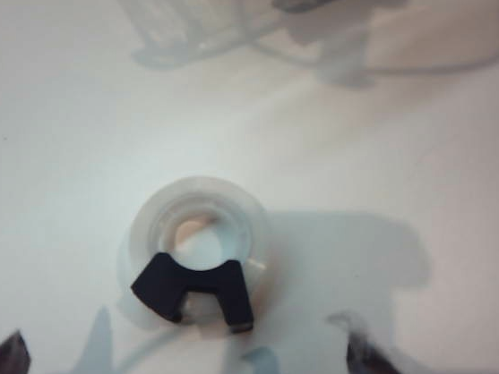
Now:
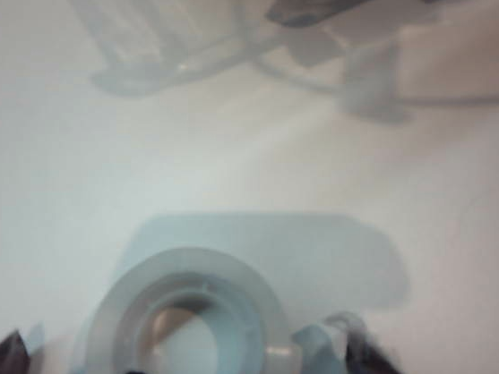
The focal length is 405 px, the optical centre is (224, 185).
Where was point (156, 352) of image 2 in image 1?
[178, 249]
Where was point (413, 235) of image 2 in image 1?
[373, 175]
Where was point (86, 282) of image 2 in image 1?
[129, 201]
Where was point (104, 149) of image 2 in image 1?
[142, 109]
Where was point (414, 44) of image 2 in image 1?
[392, 26]
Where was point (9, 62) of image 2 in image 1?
[70, 43]
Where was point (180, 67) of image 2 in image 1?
[200, 46]
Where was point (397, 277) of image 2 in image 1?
[357, 204]
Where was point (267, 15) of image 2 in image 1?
[272, 3]
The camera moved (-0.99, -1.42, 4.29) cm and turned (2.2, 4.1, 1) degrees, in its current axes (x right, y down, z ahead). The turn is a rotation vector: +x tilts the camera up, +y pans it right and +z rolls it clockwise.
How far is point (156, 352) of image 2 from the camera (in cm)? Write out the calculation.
In image 1: (178, 249)
Lens distortion: small
Corrected for the turn = (178, 249) rotated by (-2.2, -4.1, -1) degrees = (149, 267)
Disparity in y = 267 - 352 = -85 px
Pixels from centre = 267 - 185 = 82 px
Depth = (focal length × move down - pixels from centre × move ahead) / disparity = (405 × (-1.42) - 82 × 4.29) / (-85) = (-575.1 - 351.78) / (-85) = -926.88 / (-85) = 10.9 cm
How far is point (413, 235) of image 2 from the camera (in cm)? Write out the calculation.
In image 1: (373, 175)
Lens distortion: small
Corrected for the turn = (373, 175) rotated by (-2.2, -4.1, -1) degrees = (341, 188)
Disparity in x = 341 - 413 = -72 px
Pixels from centre = 341 - 224 = 117 px
Depth = (focal length × move right - pixels from centre × move ahead) / disparity = (405 × (-0.99) - 117 × 4.29) / (-72) = (-400.95 - 501.93) / (-72) = -902.88 / (-72) = 12.5 cm
